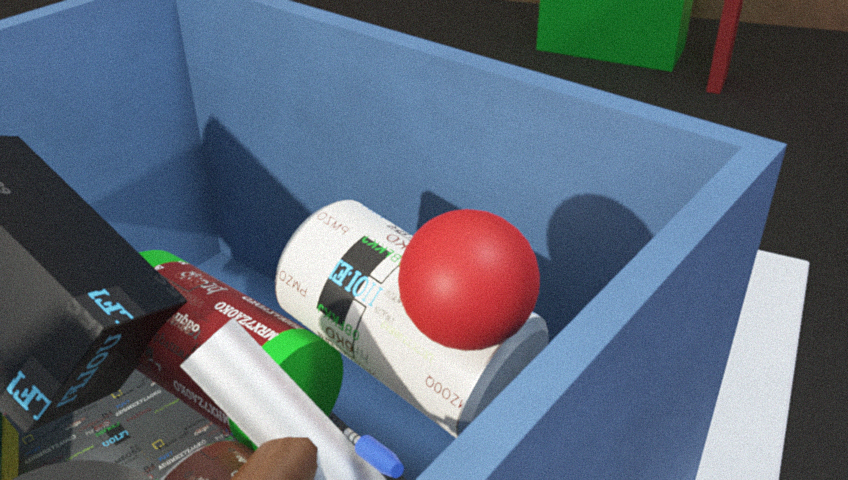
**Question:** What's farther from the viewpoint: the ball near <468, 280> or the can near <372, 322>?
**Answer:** the can

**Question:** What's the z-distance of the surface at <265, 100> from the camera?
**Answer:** 53.3 cm

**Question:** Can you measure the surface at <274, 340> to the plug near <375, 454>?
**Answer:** 10.9 cm

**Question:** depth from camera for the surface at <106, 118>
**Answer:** 53.4 cm

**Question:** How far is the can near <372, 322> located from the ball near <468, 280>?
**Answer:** 7.8 cm

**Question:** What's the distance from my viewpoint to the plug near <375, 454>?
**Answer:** 30.8 cm

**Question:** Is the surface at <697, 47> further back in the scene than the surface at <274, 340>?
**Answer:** yes

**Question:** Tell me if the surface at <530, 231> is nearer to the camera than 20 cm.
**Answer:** no

